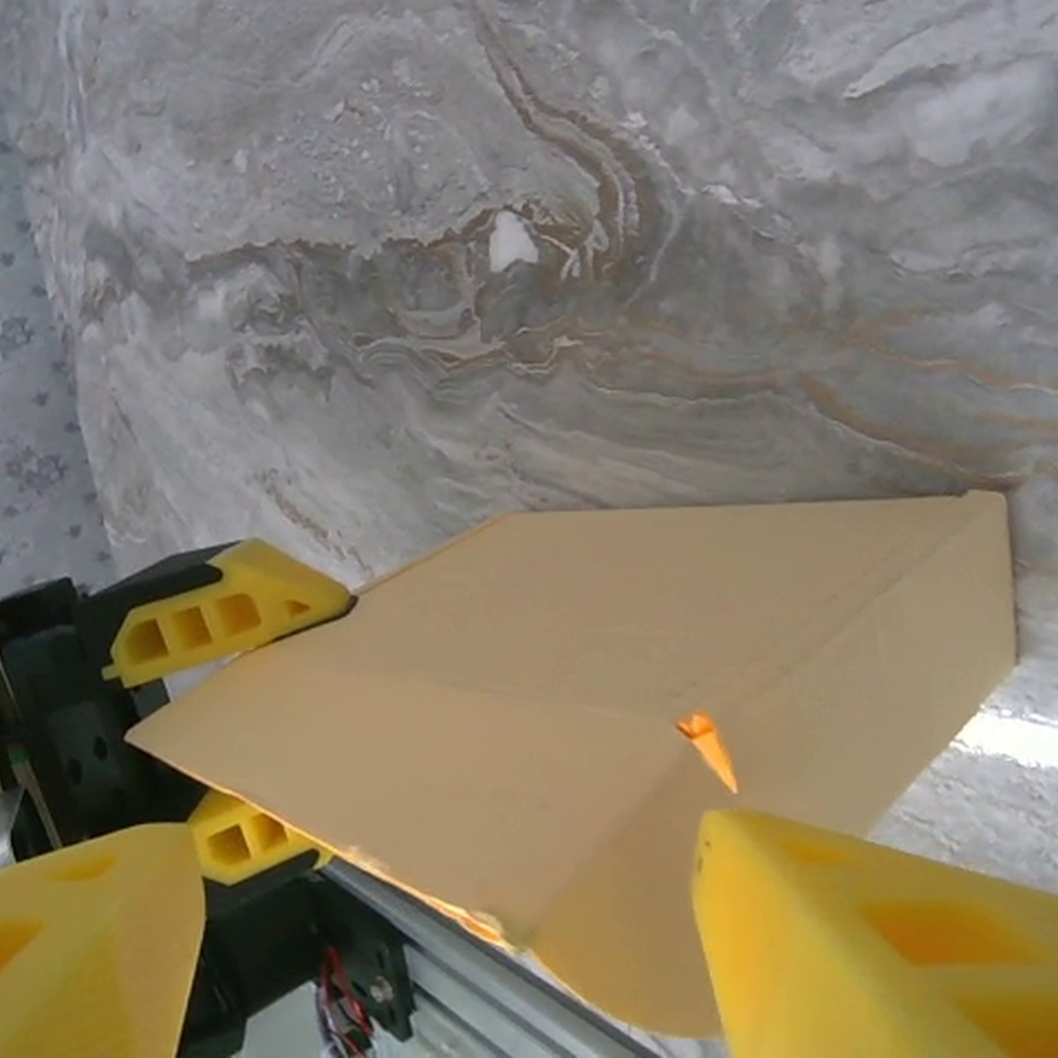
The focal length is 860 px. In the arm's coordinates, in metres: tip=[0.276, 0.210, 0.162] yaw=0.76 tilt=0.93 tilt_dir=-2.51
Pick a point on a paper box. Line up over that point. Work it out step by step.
Paper box: pixel (474, 737)
Going straight down, the gripper lands at: (798, 666)
Gap right in the picture ≈ -0.036 m
Gap up in the picture ≈ -0.016 m
Picture right, in the arm's axes = (cos(yaw), sin(yaw)) = (cos(0.76), sin(0.76)) = (0.725, 0.689)
Picture up, in the arm's axes = (-sin(yaw), cos(yaw)) = (-0.689, 0.725)
Move = gap right · picture right + gap up · picture up = -0.036 · (0.725, 0.689) + (-0.016) · (-0.689, 0.725) = (-0.015, -0.036) m
Goal = tip + move = (0.276, 0.210) + (-0.015, -0.036) = (0.261, 0.174) m
Distance to move = √((-0.015)² + (-0.036)²) = 0.039 m
Lined up already (within 0.02 m)? 0.039 ≥ 0.02, so no
